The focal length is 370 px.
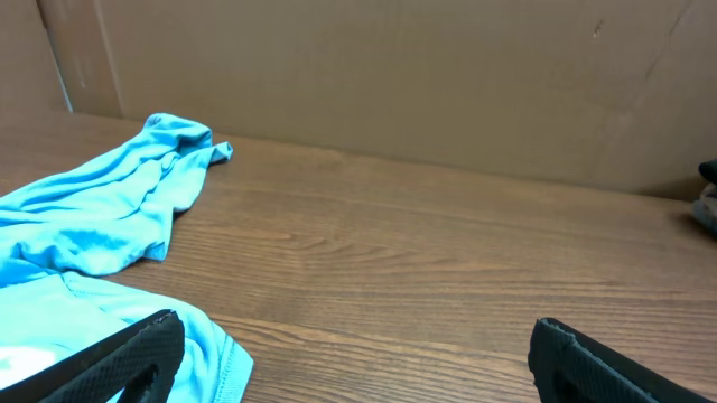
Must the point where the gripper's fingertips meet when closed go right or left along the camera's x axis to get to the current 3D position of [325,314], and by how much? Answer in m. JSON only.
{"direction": "left", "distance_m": 0.029}

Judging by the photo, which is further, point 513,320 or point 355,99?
point 355,99

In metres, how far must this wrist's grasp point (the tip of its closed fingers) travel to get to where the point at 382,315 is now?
0.23

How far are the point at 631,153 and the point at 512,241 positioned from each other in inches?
12.45

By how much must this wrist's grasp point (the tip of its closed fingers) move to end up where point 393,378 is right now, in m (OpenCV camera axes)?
(0.025, 0.095, 0.170)

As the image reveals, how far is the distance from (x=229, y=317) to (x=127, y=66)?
0.48 m

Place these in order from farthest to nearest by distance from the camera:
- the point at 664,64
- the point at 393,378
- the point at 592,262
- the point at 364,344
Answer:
the point at 664,64 → the point at 592,262 → the point at 364,344 → the point at 393,378

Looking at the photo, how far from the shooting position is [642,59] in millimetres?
503

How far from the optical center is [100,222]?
34.8 cm

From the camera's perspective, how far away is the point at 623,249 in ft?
1.50

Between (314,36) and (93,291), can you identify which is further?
(314,36)

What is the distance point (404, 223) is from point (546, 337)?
1.177ft

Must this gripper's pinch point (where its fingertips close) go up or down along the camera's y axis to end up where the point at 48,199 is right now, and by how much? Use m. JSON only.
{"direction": "up", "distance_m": 0.037}

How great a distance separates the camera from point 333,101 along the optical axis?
0.57m

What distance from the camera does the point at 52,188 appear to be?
1.263 feet

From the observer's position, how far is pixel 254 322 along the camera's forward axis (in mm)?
293

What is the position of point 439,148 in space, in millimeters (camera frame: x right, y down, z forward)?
(131, -90, 602)

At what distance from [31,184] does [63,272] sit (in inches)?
5.63

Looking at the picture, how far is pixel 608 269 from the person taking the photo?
417mm

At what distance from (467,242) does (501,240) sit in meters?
0.05

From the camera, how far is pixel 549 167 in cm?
60.8

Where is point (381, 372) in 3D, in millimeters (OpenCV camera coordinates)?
(16, 126, 269)

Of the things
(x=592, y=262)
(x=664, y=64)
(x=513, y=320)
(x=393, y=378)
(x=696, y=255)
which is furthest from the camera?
(x=664, y=64)

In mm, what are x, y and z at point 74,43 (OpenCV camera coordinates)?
(-437, -244, 550)

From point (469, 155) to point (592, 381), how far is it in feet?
1.84

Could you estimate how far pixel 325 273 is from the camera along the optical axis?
0.35 metres
